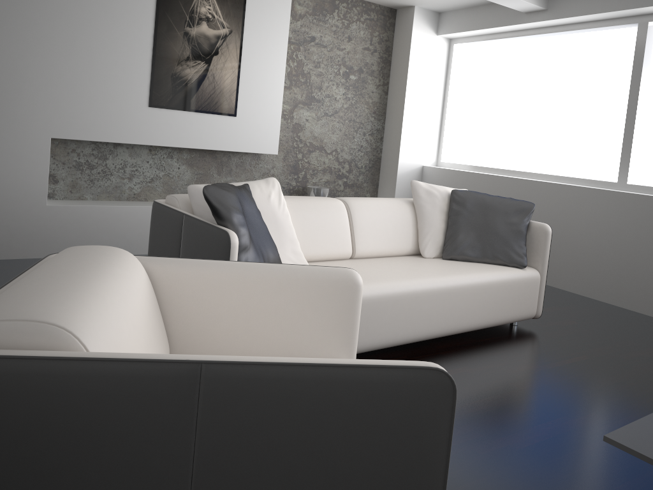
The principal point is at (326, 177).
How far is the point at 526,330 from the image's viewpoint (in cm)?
345

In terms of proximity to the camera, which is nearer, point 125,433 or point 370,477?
point 125,433

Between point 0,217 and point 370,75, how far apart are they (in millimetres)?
3634

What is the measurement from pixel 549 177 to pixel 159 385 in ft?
15.5

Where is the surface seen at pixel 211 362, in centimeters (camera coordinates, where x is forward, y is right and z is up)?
(94, -19, -31)

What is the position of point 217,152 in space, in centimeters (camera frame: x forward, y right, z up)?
(503, -97, 23)

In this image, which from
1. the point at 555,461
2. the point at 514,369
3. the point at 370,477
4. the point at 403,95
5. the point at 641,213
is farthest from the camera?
the point at 403,95

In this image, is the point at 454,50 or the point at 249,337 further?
the point at 454,50

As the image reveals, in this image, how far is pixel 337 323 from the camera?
171cm

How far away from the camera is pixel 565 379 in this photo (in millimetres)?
2731

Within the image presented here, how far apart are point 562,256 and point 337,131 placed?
242cm

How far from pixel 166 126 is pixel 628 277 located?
3.74 metres

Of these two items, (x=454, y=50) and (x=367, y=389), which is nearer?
(x=367, y=389)

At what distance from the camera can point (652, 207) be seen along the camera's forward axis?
4.10 meters

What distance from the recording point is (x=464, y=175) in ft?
18.3

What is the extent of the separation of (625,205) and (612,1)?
1605 mm

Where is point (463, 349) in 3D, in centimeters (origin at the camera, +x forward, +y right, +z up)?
(301, 73, -92)

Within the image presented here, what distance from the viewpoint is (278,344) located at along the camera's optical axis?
5.51 ft

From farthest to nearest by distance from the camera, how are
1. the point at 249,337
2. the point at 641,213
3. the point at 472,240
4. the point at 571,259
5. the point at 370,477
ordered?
the point at 571,259 → the point at 641,213 → the point at 472,240 → the point at 249,337 → the point at 370,477

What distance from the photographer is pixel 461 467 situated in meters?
1.88

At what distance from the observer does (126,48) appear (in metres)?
4.23

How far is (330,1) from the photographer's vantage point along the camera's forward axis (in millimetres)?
5517

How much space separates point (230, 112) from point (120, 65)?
37.7 inches
